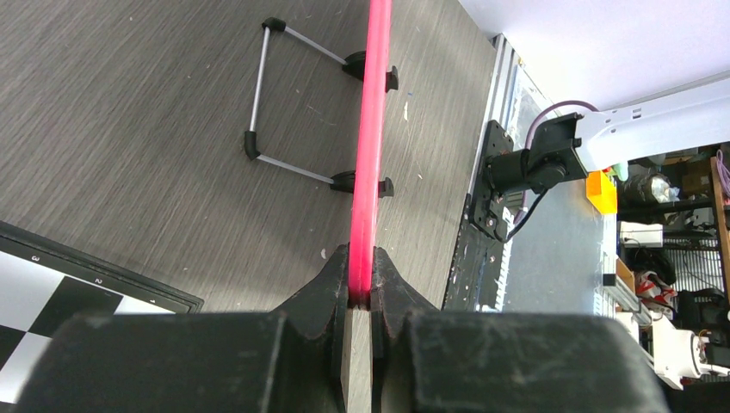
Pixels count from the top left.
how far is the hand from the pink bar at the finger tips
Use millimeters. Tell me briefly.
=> Distance from the fingertips to the pink bar: 44 mm.
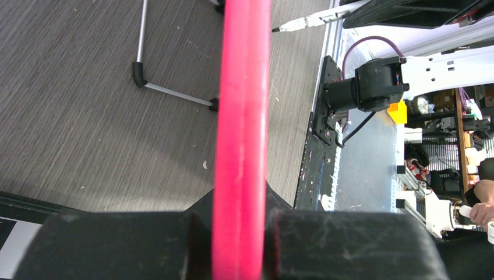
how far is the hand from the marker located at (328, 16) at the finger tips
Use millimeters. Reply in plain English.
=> Distance from the fingertips to the marker located at (328, 16): 148 mm.
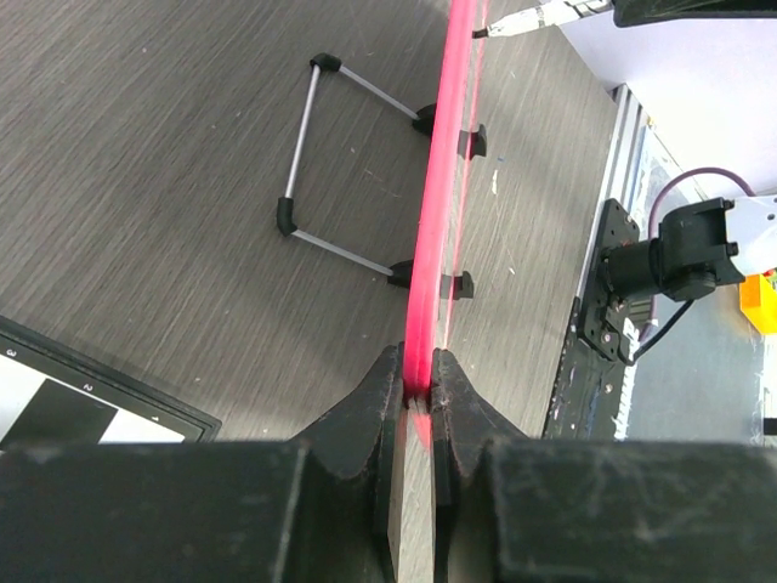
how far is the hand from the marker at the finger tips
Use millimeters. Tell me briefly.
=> Distance from the fingertips to the marker: 156 mm.
